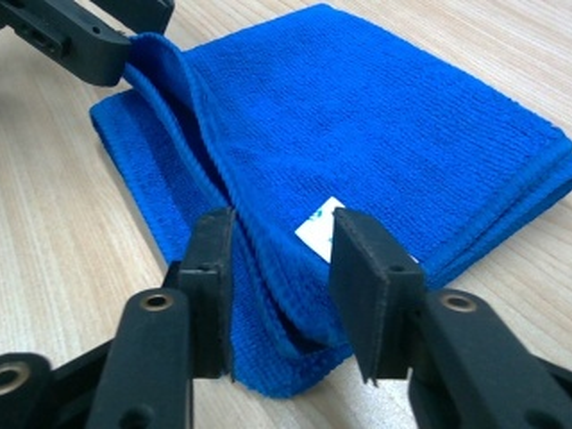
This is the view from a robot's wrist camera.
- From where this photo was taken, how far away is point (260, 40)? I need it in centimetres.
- The camera is 19.4 cm from point (260, 40).
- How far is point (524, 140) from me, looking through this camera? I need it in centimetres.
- Depth: 14.5 cm.
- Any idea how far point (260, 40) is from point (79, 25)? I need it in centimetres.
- Roughly 8.7 cm in a straight line.
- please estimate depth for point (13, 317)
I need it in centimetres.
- Maybe 13.5 cm.
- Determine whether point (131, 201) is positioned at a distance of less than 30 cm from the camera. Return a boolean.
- True
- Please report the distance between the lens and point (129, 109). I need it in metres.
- It's roughly 0.171 m from the lens.
